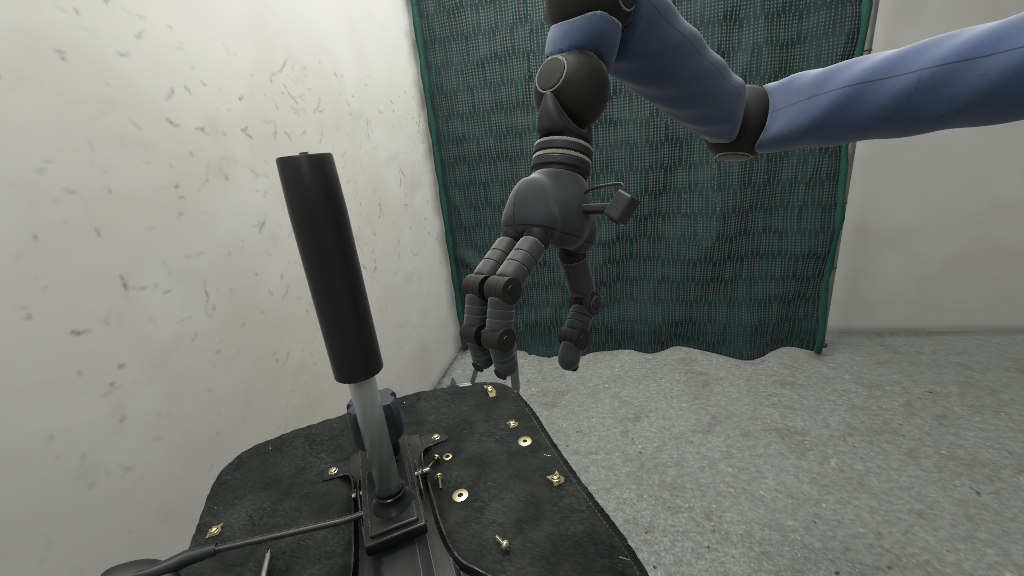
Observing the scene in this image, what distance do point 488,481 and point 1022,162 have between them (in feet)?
8.019

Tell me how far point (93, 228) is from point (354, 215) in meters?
0.705

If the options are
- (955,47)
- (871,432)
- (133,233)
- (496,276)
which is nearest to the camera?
(496,276)

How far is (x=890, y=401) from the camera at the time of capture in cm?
147.7

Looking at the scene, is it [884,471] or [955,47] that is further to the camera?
[884,471]

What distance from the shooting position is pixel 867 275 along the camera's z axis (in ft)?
6.148

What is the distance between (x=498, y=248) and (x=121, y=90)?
777 mm

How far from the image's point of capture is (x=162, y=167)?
29.45 inches

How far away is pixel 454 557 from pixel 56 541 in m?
0.618

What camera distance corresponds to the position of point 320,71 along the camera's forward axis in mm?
1178

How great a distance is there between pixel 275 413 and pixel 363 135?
91.3 centimetres

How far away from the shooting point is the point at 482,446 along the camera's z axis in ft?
2.050

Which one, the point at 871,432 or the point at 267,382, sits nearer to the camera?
the point at 267,382

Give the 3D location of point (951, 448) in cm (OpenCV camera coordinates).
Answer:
(134.6, 49.2, 125.0)

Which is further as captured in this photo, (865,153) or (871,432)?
(865,153)

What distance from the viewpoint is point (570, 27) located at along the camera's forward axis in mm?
381

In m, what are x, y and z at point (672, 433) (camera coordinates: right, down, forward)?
(0.565, 0.512, 1.437)

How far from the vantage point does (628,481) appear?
4.128ft

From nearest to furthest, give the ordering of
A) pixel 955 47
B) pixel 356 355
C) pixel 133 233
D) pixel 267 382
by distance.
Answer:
pixel 356 355 → pixel 955 47 → pixel 133 233 → pixel 267 382

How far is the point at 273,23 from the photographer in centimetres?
101.3

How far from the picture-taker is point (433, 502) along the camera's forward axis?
0.513m

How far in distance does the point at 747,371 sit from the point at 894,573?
0.877 metres

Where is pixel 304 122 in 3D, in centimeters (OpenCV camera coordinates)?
(-56.4, -45.0, 110.9)
